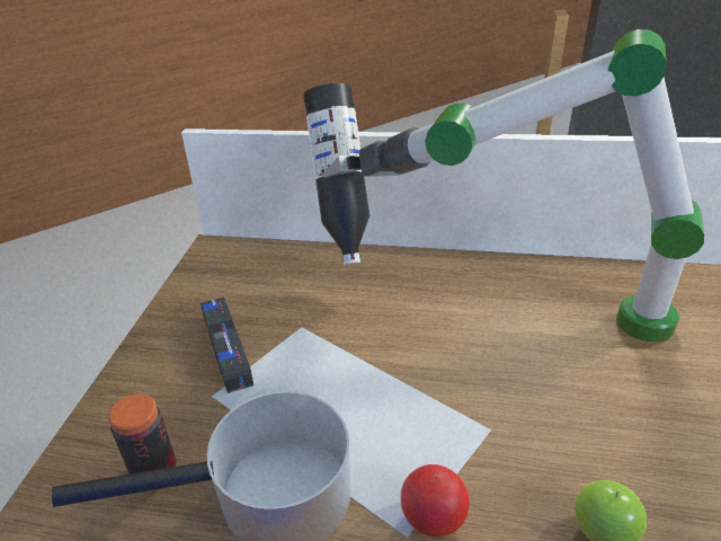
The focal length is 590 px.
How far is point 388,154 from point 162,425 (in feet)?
1.660

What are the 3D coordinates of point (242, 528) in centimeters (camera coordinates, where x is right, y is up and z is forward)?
(-13.6, -29.6, 66.6)

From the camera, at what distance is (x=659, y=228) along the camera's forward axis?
858mm

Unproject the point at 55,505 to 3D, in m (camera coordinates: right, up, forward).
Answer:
(-0.327, -0.253, 0.609)

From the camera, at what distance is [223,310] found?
99.2 centimetres

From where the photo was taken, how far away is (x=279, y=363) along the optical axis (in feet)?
3.083

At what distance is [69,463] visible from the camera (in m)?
0.788

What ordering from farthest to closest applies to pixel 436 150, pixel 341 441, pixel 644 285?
1. pixel 644 285
2. pixel 436 150
3. pixel 341 441

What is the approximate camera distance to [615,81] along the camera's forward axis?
2.535 ft

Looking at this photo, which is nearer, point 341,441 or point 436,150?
point 341,441

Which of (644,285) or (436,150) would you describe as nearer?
(436,150)

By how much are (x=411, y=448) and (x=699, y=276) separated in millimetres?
657

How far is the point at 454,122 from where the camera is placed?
791 mm

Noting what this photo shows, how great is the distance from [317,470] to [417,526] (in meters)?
0.158

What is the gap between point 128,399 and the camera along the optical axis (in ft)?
2.375

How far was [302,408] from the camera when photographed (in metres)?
0.772

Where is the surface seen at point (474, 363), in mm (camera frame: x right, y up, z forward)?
(178, -145, 931)

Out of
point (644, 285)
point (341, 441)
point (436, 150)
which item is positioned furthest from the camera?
point (644, 285)

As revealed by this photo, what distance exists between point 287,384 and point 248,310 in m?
0.206

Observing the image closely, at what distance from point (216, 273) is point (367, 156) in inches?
16.58

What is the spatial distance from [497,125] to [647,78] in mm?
185

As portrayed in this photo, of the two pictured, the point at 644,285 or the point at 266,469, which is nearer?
the point at 266,469

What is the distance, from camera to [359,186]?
1024mm
